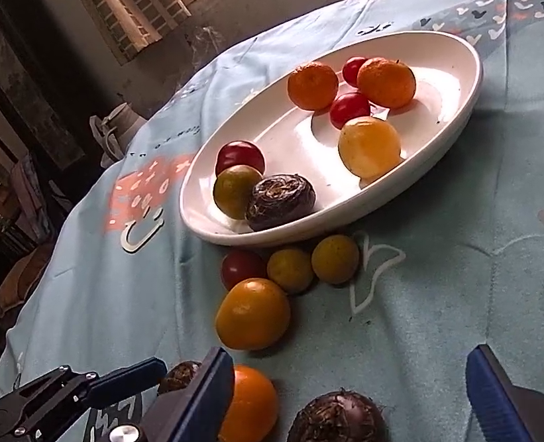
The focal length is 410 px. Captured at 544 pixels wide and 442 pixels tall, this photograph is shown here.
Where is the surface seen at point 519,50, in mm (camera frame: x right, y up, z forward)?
(183, 137, 252)

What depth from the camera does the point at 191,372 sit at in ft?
0.671

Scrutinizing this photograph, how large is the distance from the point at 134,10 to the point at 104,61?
46.5 centimetres

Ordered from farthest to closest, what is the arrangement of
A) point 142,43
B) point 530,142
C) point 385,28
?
point 142,43 → point 385,28 → point 530,142

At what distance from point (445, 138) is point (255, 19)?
1.166m

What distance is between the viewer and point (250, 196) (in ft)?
0.913

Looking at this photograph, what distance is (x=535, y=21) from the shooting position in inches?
10.19

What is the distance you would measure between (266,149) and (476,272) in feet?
0.793

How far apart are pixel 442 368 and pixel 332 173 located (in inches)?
6.60

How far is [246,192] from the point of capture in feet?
0.913

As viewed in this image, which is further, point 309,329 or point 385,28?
point 385,28

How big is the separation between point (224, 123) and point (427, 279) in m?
0.282

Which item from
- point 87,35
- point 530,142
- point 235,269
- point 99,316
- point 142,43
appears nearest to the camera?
point 530,142

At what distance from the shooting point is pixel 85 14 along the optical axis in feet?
4.528

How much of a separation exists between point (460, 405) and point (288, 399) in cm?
8.5

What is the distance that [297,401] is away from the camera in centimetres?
18.2

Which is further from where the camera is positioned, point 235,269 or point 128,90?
point 128,90

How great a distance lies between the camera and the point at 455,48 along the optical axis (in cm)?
27.4

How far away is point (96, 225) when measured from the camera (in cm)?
50.0

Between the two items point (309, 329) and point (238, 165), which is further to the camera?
point (238, 165)

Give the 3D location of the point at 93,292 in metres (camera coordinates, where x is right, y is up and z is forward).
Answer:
(-0.188, -0.069, 0.390)

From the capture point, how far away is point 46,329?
1.229ft

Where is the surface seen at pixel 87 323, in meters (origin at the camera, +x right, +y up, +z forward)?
(-0.183, -0.093, 0.359)
